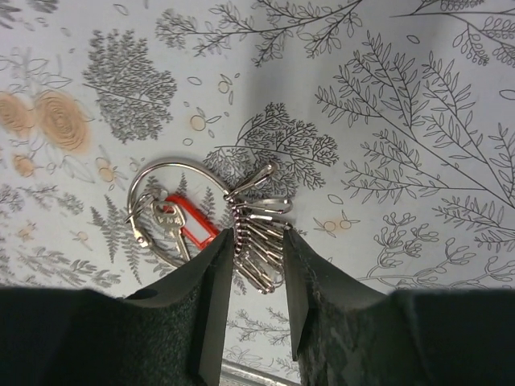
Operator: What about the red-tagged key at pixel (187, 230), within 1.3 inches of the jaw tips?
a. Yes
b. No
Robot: b. No
